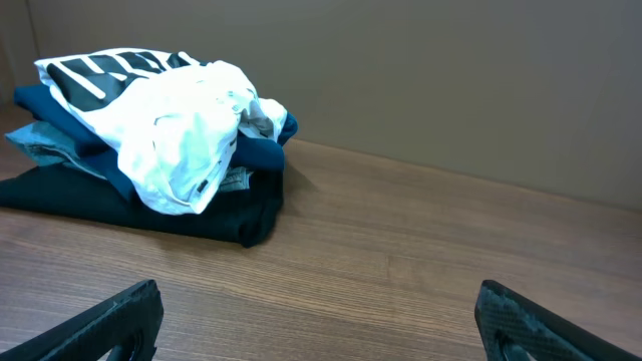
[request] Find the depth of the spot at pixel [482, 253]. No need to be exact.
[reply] 42 centimeters
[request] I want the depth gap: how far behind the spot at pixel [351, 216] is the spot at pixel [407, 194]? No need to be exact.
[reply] 8 centimeters
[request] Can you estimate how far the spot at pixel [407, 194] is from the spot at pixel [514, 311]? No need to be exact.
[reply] 45 centimeters
